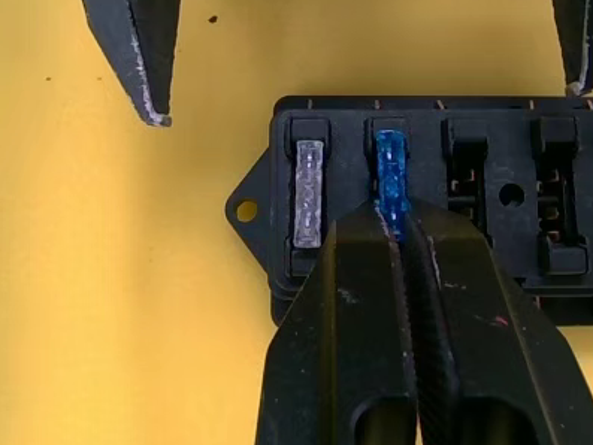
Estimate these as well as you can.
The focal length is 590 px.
Let me check the distance from pixel (221,311) to pixel (439,11). Report lengths in inches. Return JSON.
=> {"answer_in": 3.4}
Range to pixel (553,196)? Report lengths in inches. Return JSON.
=> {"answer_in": 4.3}
I need to know: is pixel (299,179) over 8in from the camera? Return JSON.
=> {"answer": false}
What's the z-distance of pixel (531,232) from the camera? Report lengths in inches. Return JSON.
=> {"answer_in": 4.2}
What distance separates pixel (221,311) from the camera? Report lengths in inches. Return JSON.
=> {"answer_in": 5.2}
What's the range from the camera to pixel (326,170)? Report lengths in inches. Return JSON.
=> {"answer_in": 4.3}
Please determine how far apart pixel (531,232) and pixel (326,170) are. Report lengths in inches. Return JSON.
=> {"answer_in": 1.6}
